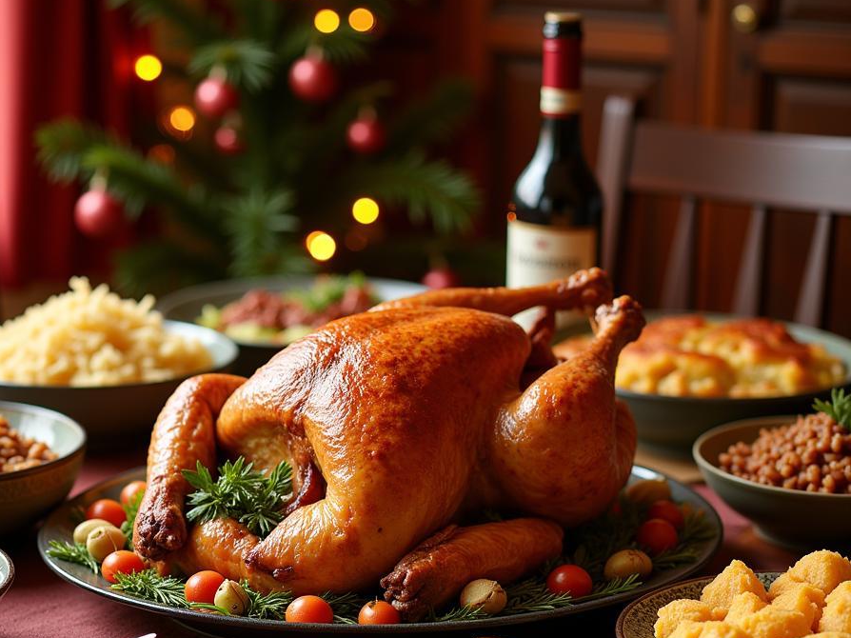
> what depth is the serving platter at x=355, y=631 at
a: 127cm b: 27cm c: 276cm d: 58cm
a
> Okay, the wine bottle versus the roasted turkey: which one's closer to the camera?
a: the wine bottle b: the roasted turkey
b
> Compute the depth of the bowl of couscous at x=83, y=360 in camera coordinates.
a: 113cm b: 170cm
b
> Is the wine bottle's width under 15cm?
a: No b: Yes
b
